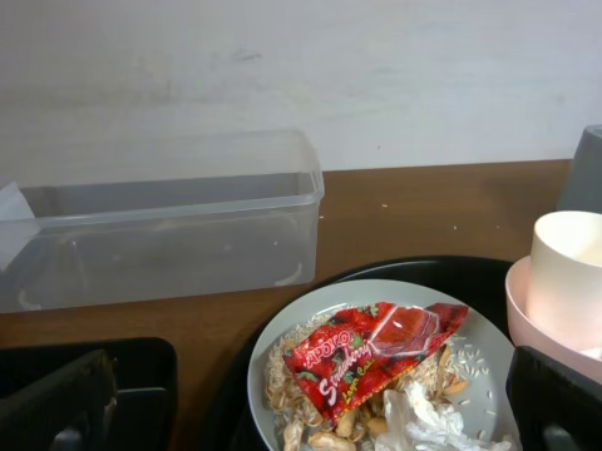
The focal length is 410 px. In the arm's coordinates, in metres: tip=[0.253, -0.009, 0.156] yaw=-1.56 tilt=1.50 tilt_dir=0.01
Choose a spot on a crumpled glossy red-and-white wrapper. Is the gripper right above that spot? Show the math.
Crumpled glossy red-and-white wrapper: pixel (375, 348)
Spot straight below the gripper: below the picture
Offset right in the picture ≈ 0.037 m
Offset up in the picture ≈ 0.120 m
Picture right, in the arm's axes = (cos(yaw), sin(yaw)) = (cos(-1.56), sin(-1.56)) = (0.011, -1.000)
Picture up, in the arm's axes = (-sin(yaw), cos(yaw)) = (1.000, 0.011)
Move = offset right × picture right + offset up × picture up = 0.037 × (0.011, -1.000) + 0.120 × (1.000, 0.011) = (0.120, -0.036) m
New position = tip + move = (0.253, -0.009) + (0.120, -0.036) = (0.373, -0.045) m
Distance to move = √(0.120² + (-0.036)²) = 0.125 m
Lined up (within 0.02 m)? 0.125 ≥ 0.02, so no
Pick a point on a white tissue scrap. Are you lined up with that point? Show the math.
White tissue scrap: pixel (429, 420)
Spot straight below the gripper: below the picture
Offset right in the picture ≈ 0.062 m
Offset up in the picture ≈ 0.076 m
Picture right, in the arm's axes = (cos(yaw), sin(yaw)) = (cos(-1.56), sin(-1.56)) = (0.011, -1.000)
Picture up, in the arm's axes = (-sin(yaw), cos(yaw)) = (1.000, 0.011)
Move = offset right × picture right + offset up × picture up = 0.062 × (0.011, -1.000) + 0.076 × (1.000, 0.011) = (0.077, -0.061) m
New position = tip + move = (0.253, -0.009) + (0.077, -0.061) = (0.330, -0.070) m
Distance to move = √(0.077² + (-0.061)²) = 0.098 m
Lined up (within 0.02 m)? 0.098 ≥ 0.02, so no
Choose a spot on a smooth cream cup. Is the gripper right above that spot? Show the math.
Smooth cream cup: pixel (591, 276)
Spot straight below the gripper: below the picture
Offset right in the picture ≈ 0.174 m
Offset up in the picture ≈ 0.138 m
Picture right, in the arm's axes = (cos(yaw), sin(yaw)) = (cos(-1.56), sin(-1.56)) = (0.011, -1.000)
Picture up, in the arm's axes = (-sin(yaw), cos(yaw)) = (1.000, 0.011)
Move = offset right × picture right + offset up × picture up = 0.174 × (0.011, -1.000) + 0.138 × (1.000, 0.011) = (0.140, -0.172) m
New position = tip + move = (0.253, -0.009) + (0.140, -0.172) = (0.393, -0.181) m
Distance to move = √(0.140² + (-0.172)²) = 0.222 m
Lined up (within 0.02 m)? 0.222 ≥ 0.02, so no
